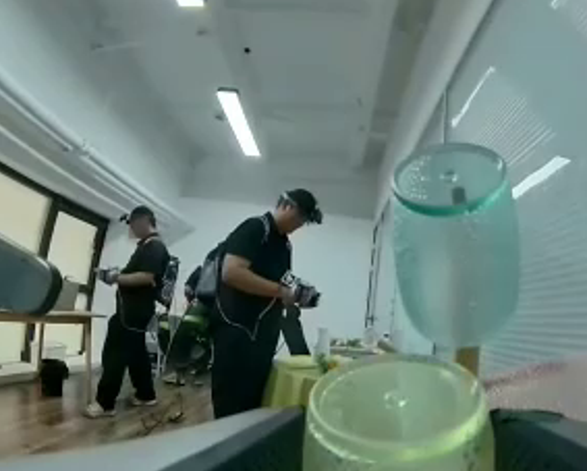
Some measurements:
For my depth test, please say which of pixel (473, 5) and pixel (249, 75) is the farther object.
pixel (249, 75)
closest to cam between pixel (229, 17) and pixel (490, 140)?
pixel (490, 140)
how far away is pixel (473, 5) from pixel (187, 104)
No need to be exact.
approximately 3.6 m
I'd like to know the distance between pixel (144, 183) and pixel (249, 75). No need to be exact.
approximately 2.0 m
Pixel (187, 104) is less than 8 m from camera, true? Write 1 for yes and 0 for no.
1
depth of pixel (355, 216)
No need to be exact.
approximately 4.6 m
How far off is pixel (144, 183) from whoever took this picture? No need to be exact.
approximately 4.4 m
